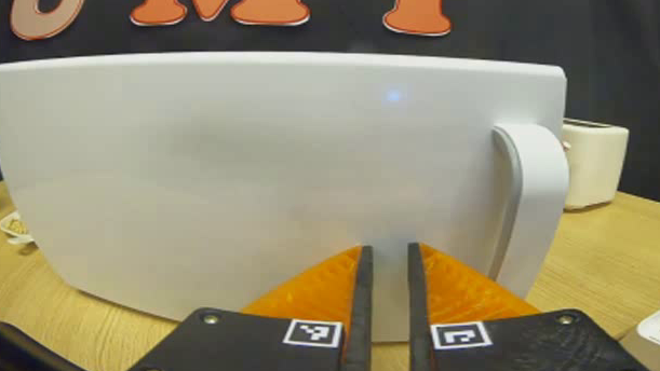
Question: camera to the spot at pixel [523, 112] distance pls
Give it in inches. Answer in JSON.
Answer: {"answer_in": 5.0}

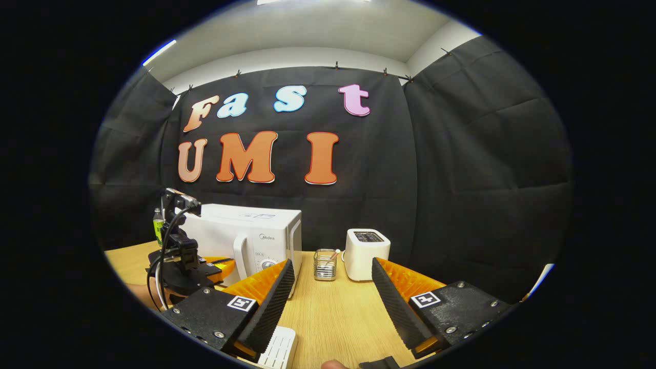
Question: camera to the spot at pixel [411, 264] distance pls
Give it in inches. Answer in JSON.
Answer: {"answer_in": 28.3}

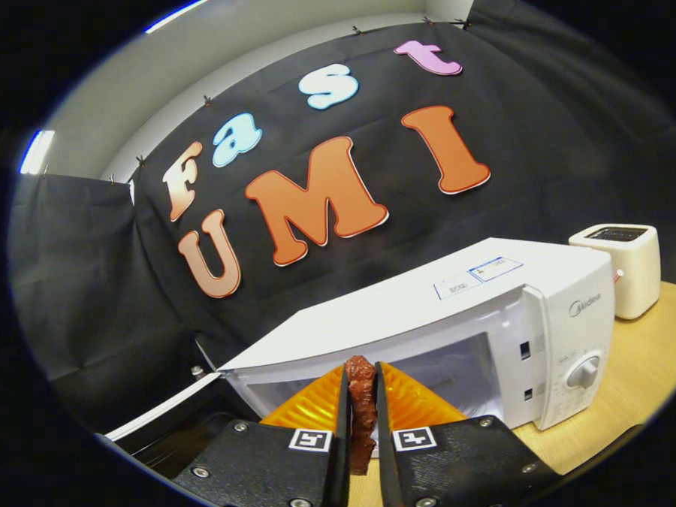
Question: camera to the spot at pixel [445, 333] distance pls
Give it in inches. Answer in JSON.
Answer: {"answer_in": 6.4}

